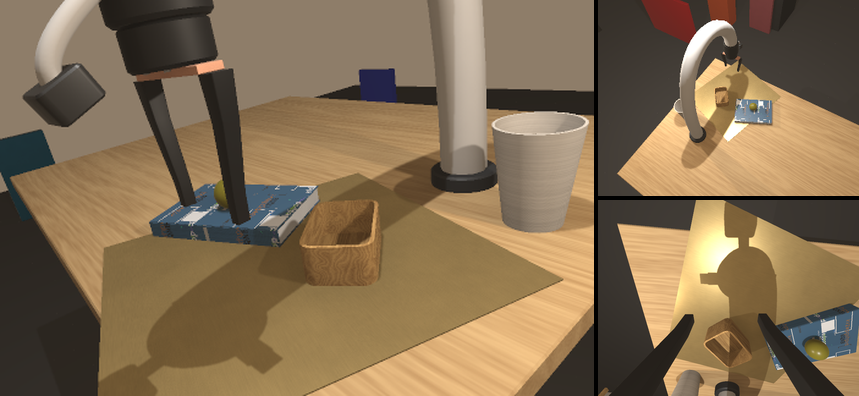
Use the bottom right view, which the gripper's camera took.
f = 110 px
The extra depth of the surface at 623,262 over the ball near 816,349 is 0.81 m.
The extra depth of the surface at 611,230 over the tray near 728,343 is 0.63 m.
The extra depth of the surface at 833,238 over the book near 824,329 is 0.67 m.
